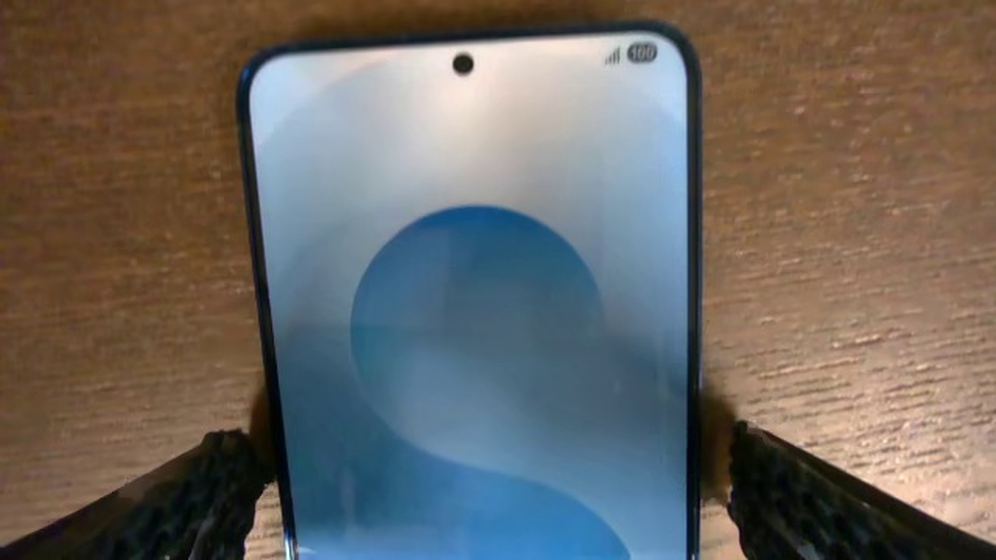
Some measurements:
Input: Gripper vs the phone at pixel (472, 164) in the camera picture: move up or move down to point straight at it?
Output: Up
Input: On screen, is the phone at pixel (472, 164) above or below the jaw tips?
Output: Above
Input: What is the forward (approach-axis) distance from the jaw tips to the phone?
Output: 0.5 inches
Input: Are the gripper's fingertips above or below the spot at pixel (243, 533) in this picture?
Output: Above
